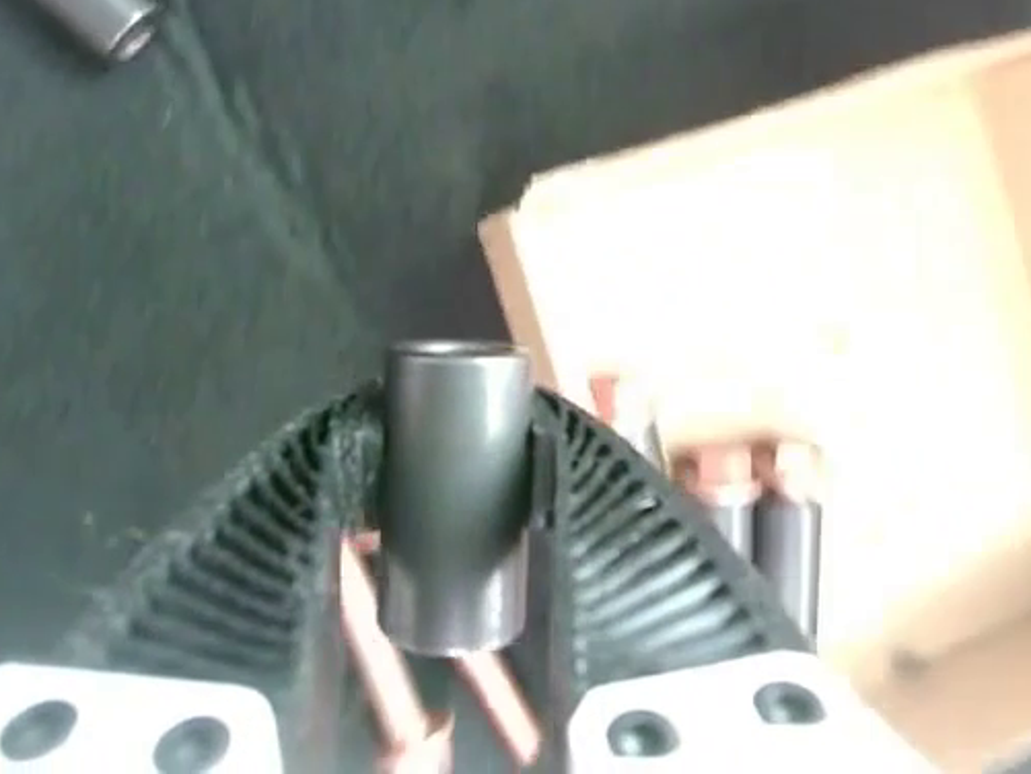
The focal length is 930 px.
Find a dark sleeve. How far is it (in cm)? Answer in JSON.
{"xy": [453, 497], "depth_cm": 11.9}
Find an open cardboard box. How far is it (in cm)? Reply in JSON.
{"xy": [898, 260], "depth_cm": 27.7}
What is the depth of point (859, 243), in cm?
27.5
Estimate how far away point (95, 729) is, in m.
0.075
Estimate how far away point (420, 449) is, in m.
0.120
